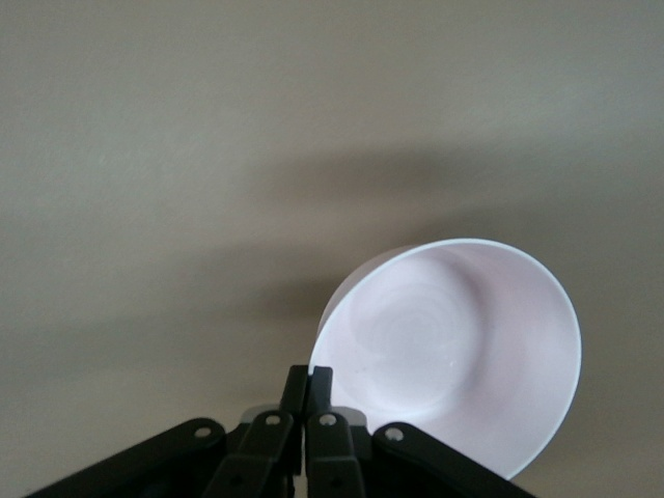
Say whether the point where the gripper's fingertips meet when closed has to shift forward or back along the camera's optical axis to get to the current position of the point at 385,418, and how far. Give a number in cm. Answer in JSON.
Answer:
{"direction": "forward", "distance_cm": 4.8}

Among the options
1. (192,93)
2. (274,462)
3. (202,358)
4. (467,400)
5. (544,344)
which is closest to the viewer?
(274,462)

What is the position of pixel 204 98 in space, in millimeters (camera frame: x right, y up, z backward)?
(-83, 99, -256)

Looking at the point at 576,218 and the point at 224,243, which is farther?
the point at 576,218

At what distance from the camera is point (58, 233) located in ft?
0.86

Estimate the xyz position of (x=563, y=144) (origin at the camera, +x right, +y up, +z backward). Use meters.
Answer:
(0.165, 0.079, -0.288)

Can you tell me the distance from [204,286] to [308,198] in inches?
3.71

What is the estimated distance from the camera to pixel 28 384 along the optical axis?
10.92 inches

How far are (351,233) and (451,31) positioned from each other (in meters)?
0.15

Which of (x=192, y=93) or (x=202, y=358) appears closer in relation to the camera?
(x=192, y=93)

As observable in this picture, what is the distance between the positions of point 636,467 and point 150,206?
1.482 ft

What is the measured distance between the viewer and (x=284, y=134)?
266 millimetres

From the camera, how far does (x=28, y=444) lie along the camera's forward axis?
0.937 ft

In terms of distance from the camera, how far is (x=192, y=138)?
25.9cm

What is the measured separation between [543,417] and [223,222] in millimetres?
214

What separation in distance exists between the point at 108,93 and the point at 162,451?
232mm

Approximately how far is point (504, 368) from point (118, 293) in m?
0.24

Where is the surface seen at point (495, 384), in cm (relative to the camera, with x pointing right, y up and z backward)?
(8.0, -6.6, -20.0)

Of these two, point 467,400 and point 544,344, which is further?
point 467,400

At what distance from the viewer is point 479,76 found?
273 mm

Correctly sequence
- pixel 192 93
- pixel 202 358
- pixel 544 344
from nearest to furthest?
pixel 544 344 < pixel 192 93 < pixel 202 358

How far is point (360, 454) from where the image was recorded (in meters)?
0.11

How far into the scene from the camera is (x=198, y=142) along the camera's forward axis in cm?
26.0

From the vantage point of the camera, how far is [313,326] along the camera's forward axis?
0.960 ft

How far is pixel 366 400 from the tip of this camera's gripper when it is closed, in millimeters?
56

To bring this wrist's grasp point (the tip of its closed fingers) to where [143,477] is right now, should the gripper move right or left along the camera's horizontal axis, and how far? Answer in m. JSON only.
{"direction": "left", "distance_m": 0.034}

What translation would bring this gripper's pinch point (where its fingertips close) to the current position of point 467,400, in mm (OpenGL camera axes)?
(79, -14, -43)
